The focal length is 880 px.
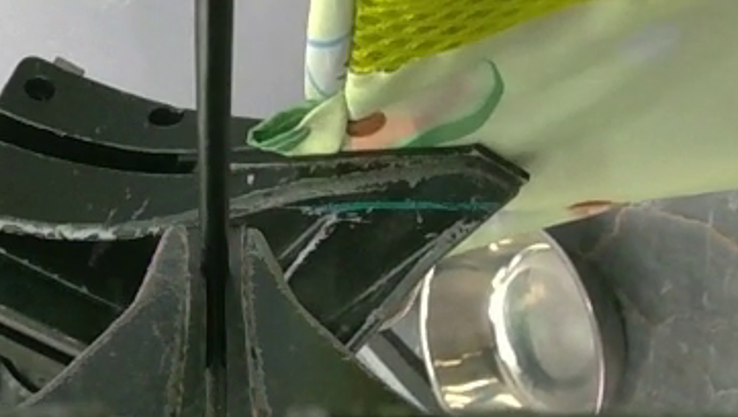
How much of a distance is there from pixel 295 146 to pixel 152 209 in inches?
1.34

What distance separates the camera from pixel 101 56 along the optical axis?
63.6 cm

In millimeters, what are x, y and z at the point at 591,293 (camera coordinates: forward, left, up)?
(447, -104, -40)

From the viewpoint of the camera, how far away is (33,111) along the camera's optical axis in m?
0.201

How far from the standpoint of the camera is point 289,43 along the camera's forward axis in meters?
0.709

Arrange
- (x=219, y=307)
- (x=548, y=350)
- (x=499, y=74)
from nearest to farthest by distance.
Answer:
(x=219, y=307), (x=499, y=74), (x=548, y=350)

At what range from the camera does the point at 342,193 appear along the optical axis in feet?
0.596

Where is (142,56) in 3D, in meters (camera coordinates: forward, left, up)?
(0.653, 0.174, 0.117)

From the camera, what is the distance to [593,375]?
486 millimetres

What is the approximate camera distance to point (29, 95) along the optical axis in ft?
0.685

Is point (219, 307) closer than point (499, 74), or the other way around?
point (219, 307)

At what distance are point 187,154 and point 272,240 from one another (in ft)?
0.096

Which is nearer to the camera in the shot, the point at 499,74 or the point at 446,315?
the point at 499,74

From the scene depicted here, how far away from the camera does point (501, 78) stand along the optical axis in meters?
0.166

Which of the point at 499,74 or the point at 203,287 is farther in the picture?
the point at 499,74

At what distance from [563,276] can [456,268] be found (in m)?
0.062

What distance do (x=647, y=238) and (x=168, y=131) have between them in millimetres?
309

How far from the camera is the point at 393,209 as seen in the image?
0.185m

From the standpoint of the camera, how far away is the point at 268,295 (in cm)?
11.0

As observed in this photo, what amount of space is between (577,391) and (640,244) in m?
0.094

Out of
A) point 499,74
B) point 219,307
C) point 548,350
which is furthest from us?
point 548,350

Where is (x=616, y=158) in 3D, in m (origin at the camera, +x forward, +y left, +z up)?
(0.182, -0.048, 0.010)

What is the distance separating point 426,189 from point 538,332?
0.357m
